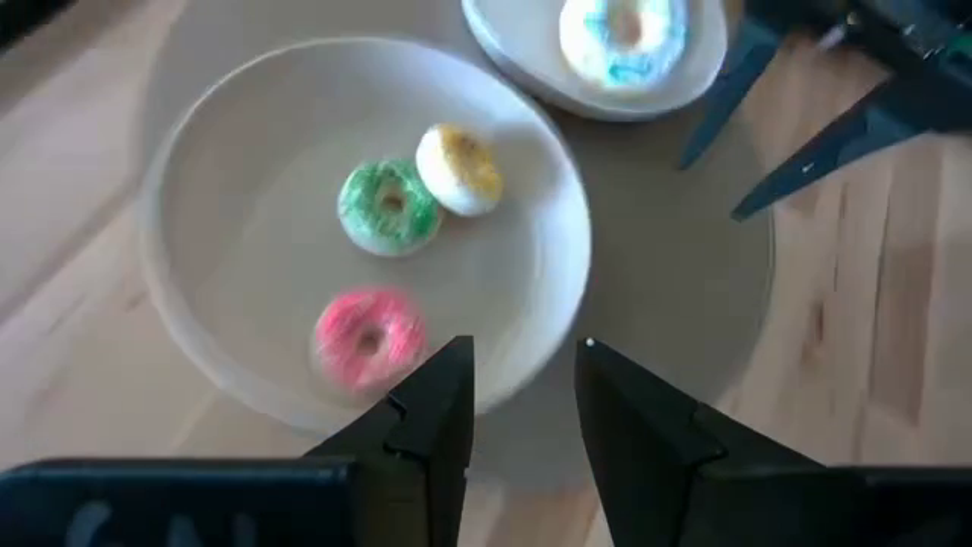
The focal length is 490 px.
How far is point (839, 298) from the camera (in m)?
0.33
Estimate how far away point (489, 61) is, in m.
0.31
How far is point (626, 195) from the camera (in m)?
0.31
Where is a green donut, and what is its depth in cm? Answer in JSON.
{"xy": [389, 205], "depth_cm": 23.7}
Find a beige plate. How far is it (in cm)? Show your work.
Location: (228, 181)
Edges: (144, 260), (586, 200)
Size in pixels = √((586 − 144)² + (260 − 200)²) = 446 px
Real size ≈ 19.9 cm
Depth = focal length × real size / size in pixels = 490 × 19.9 / 446 = 21.9 cm
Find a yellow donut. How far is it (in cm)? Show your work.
Location: (460, 164)
Edges: (437, 125), (480, 212)
Size in pixels = √((480 − 437)² + (212 − 125)²) = 97 px
Real size ≈ 4.8 cm
Depth = focal length × real size / size in pixels = 490 × 4.8 / 97 = 24.2 cm
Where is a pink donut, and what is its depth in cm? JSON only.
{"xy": [366, 338], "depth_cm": 21.1}
